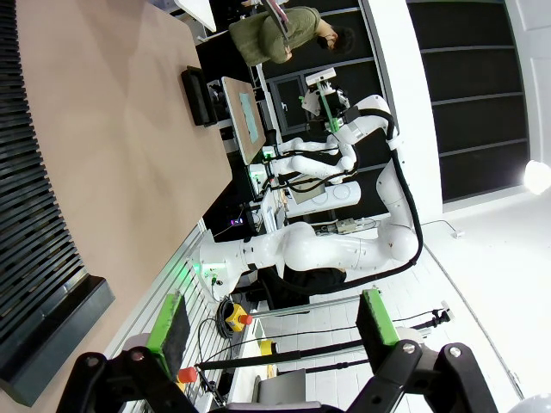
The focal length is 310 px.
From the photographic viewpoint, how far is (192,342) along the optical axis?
2.729 feet

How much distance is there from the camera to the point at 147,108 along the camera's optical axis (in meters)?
0.588

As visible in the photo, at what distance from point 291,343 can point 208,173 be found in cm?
296.8

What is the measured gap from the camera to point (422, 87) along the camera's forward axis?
417.3 centimetres

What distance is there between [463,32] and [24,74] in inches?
222.86

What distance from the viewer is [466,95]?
426.0cm

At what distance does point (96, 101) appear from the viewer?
419 millimetres

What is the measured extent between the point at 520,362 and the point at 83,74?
3.387 meters

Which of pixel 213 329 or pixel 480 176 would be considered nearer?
pixel 213 329

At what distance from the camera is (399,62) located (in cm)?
405.7

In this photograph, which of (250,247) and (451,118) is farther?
(451,118)

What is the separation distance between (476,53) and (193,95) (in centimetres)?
529.1

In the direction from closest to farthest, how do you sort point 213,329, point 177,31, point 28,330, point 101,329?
point 28,330
point 101,329
point 177,31
point 213,329

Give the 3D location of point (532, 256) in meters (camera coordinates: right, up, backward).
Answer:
(3.447, -0.609, -3.123)

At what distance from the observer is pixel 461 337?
2567 millimetres

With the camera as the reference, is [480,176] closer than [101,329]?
No

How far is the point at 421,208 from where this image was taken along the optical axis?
4.867 metres

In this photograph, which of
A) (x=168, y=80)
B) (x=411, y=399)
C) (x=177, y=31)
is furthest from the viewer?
(x=411, y=399)

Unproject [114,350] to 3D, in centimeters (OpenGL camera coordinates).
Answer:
(-31.8, -27.6, -51.9)

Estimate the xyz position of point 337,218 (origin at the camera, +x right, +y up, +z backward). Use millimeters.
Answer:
(1088, -119, -5377)

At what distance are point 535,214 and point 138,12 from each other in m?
5.732

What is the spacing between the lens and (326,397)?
244.8cm

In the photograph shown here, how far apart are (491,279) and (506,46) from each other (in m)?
4.027
